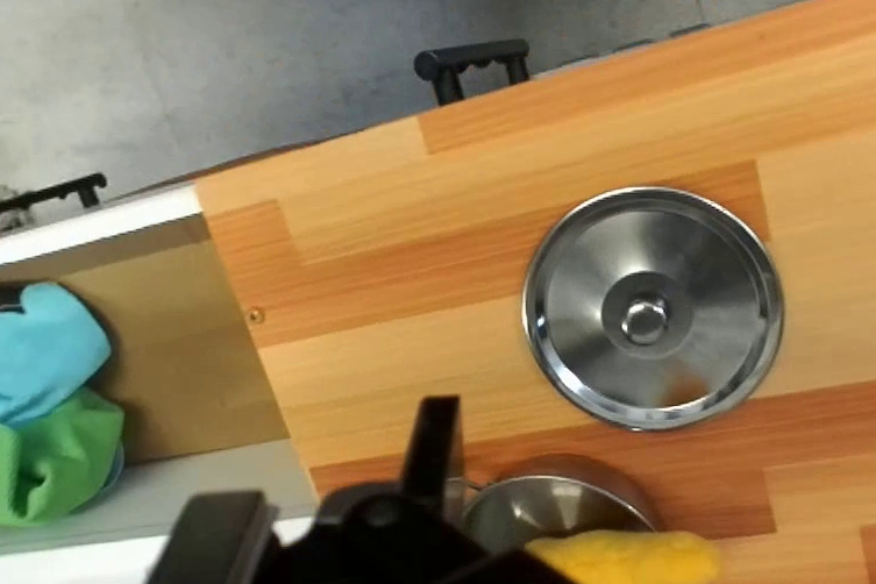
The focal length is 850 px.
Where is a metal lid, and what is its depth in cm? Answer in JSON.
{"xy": [653, 308], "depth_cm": 32.1}
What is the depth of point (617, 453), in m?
0.348
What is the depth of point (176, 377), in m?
0.501
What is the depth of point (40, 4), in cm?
95.2
